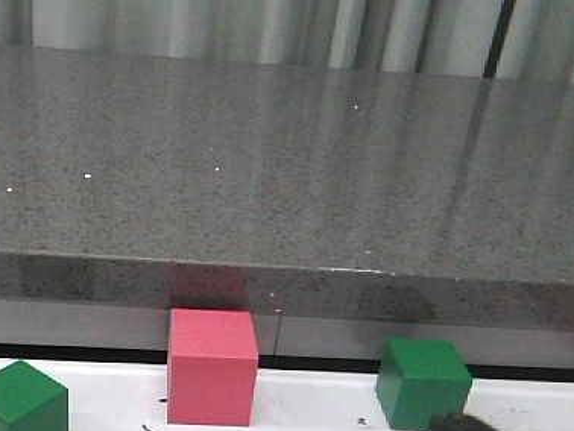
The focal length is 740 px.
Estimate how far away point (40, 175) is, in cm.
65.8
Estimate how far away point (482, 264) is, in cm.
56.8
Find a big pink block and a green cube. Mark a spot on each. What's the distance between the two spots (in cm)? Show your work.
Big pink block: at (211, 361), depth: about 50.0 cm
Green cube: at (15, 410), depth: about 45.5 cm
Offset across the image: about 12.4 cm
Depth offset = 50.0 - 45.5 = 4.5 cm
Straight-line distance = sqrt(offset across the image^2 + depth offset^2) = sqrt(12.4^2 + 4.5^2) = 13.2 cm
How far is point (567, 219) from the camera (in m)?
0.660
